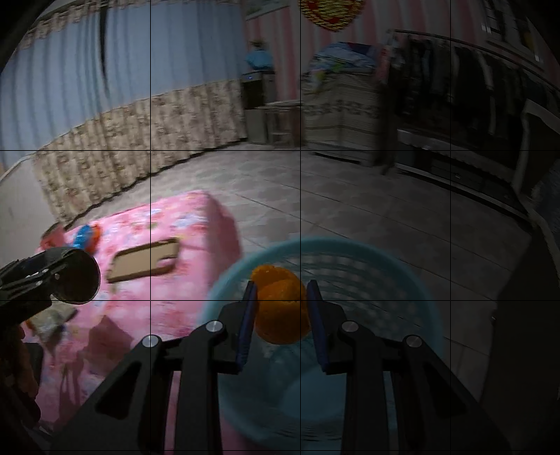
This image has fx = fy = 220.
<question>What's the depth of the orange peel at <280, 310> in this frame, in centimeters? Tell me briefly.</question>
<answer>Estimated at 10.9 cm.</answer>
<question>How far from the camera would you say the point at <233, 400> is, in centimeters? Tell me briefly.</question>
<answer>About 14.7 cm.</answer>
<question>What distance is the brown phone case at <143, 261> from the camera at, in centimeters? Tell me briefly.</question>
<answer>30.4 cm or so.</answer>
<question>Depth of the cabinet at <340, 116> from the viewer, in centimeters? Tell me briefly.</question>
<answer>Roughly 169.3 cm from the viewpoint.</answer>
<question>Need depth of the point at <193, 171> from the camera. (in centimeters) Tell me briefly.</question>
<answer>Looks like 211.4 cm.</answer>
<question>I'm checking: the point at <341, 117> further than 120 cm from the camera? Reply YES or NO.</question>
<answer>YES.</answer>
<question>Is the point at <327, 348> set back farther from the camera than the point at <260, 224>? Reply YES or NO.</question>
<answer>NO.</answer>
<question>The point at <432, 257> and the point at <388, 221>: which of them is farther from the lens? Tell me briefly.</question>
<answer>It's the point at <388, 221>.</answer>
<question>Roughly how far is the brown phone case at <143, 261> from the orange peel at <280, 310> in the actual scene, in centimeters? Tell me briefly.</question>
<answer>Estimated: 29.9 cm.</answer>
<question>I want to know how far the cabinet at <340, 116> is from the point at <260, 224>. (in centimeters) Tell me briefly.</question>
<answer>It's about 127.5 cm.</answer>
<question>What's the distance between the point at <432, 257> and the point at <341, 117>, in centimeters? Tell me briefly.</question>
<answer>Best guess: 142.5 cm.</answer>
